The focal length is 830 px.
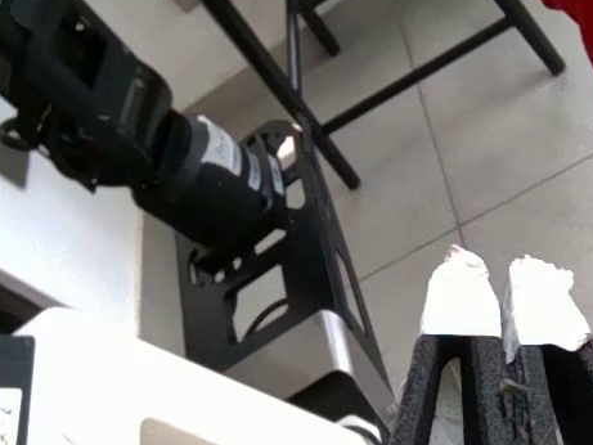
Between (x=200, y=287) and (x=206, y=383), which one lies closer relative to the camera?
(x=206, y=383)

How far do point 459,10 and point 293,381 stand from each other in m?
1.215

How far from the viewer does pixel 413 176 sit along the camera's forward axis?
4.790 feet

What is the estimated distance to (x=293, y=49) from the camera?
4.973ft

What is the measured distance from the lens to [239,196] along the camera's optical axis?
67.4cm

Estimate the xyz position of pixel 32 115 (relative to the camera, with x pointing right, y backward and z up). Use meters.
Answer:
(-0.163, -0.568, 0.066)

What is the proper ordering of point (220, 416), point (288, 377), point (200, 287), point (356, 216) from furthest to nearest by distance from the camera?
1. point (356, 216)
2. point (200, 287)
3. point (288, 377)
4. point (220, 416)

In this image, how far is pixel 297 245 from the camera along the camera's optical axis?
0.660 m

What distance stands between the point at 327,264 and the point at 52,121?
0.208 m

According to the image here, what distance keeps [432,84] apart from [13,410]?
1316 mm

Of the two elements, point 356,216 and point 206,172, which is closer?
point 206,172

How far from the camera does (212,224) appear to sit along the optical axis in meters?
0.682

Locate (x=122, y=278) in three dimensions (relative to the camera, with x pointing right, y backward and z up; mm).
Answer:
(-315, -1614, -108)

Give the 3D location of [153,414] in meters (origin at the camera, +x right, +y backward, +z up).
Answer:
(-0.064, -0.386, -0.088)

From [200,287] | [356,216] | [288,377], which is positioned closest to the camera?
[288,377]

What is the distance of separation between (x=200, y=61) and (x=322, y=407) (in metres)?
1.382

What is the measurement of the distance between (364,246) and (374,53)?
1.552 ft

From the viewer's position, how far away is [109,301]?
1560 millimetres

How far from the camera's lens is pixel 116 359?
0.387m

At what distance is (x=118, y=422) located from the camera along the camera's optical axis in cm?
36.6

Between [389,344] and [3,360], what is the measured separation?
997 millimetres

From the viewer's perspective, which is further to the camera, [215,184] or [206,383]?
[215,184]

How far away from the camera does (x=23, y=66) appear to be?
522 millimetres
